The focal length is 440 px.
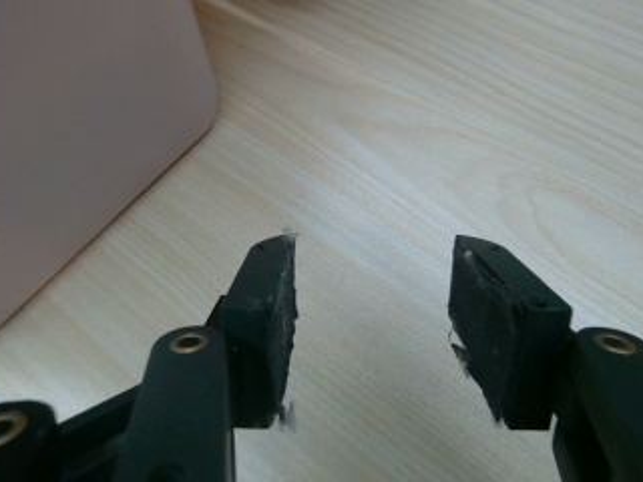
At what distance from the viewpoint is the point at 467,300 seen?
3.48 inches

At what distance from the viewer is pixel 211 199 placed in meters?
0.181

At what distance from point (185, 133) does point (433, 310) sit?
0.400ft

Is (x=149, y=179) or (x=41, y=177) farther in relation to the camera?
(x=149, y=179)

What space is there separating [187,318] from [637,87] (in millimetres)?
225

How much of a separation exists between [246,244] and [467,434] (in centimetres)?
10.4

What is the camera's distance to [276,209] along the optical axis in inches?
6.99

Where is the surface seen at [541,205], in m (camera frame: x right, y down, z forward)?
(0.089, -0.014, 0.174)

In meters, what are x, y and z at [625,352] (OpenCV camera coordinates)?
(0.046, 0.017, 0.065)

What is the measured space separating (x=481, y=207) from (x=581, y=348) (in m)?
0.116

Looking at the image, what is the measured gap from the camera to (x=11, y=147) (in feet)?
0.415

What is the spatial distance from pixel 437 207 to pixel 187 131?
0.107 meters

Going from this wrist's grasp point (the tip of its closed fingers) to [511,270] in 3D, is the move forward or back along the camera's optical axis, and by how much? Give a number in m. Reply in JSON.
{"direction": "back", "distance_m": 0.031}

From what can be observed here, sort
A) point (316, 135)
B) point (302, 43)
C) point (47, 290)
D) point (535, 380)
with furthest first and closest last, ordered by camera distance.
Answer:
point (302, 43) > point (316, 135) > point (47, 290) > point (535, 380)

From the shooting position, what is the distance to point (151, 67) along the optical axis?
0.152 meters

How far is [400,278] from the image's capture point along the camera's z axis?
16.4cm

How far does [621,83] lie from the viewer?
0.200 m

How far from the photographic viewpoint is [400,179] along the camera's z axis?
0.596ft

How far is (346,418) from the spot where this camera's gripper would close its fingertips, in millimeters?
61

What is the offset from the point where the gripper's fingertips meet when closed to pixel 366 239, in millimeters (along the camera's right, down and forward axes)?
(5, -7, 59)

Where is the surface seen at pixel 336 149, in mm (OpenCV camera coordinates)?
(7, -40, 189)

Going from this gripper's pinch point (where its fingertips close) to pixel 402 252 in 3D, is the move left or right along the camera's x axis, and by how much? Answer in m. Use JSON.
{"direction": "right", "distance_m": 0.019}

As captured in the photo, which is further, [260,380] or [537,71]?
[537,71]

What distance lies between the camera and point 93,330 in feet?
0.523

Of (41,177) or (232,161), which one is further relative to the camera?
(232,161)

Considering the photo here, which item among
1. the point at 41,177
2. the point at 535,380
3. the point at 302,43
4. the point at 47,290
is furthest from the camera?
the point at 302,43

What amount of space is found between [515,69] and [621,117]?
0.052 metres
